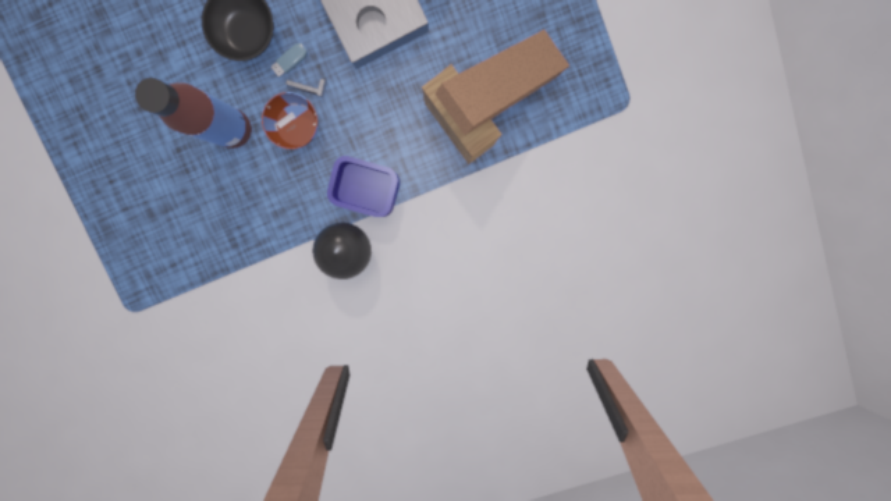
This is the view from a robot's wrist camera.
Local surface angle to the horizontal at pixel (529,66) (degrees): 29
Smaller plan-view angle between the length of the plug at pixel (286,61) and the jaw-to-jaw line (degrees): 38
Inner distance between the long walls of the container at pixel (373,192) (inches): 1.8
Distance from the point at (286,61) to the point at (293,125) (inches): 2.8
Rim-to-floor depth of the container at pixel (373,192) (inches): 1.0
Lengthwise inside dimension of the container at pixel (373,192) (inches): 2.5
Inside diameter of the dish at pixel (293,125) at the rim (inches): 2.4
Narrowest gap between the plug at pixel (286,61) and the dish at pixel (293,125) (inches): 1.1
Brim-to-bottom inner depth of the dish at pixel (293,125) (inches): 0.8
